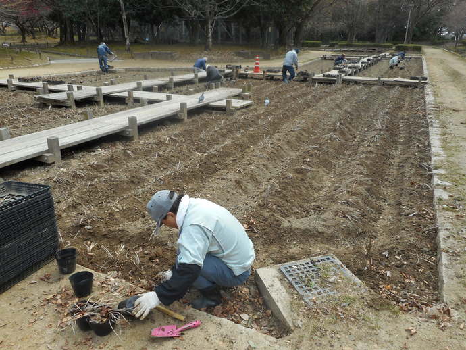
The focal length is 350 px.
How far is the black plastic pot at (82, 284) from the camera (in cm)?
301.6
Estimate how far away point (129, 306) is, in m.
2.75
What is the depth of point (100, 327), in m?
2.62
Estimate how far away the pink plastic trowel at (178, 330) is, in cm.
265.2
